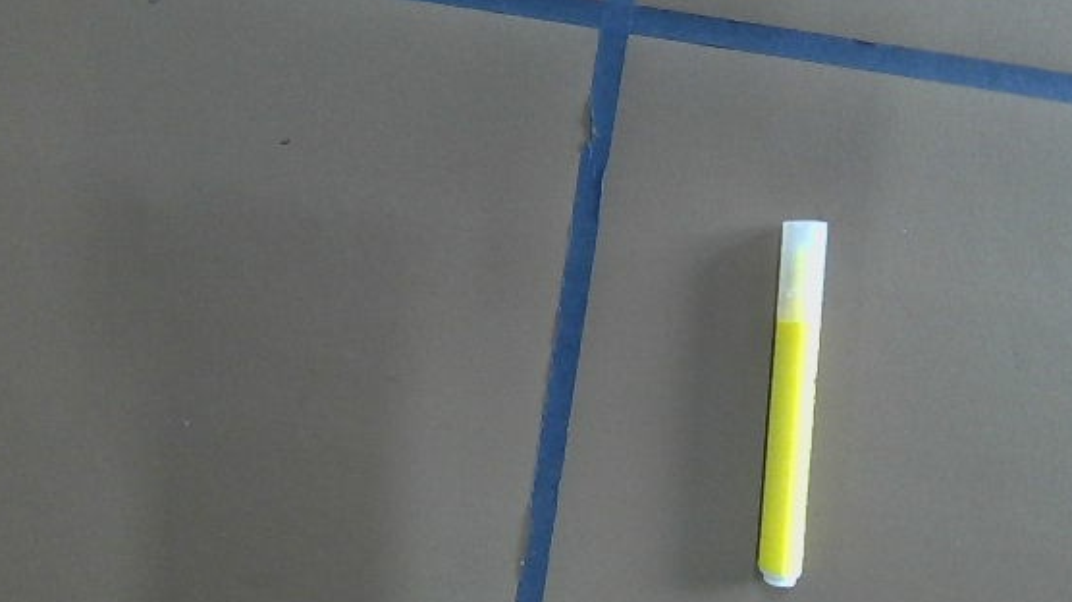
<question>Compute the real length of the yellow pen at (791,402).</question>
<answer>5 inches</answer>
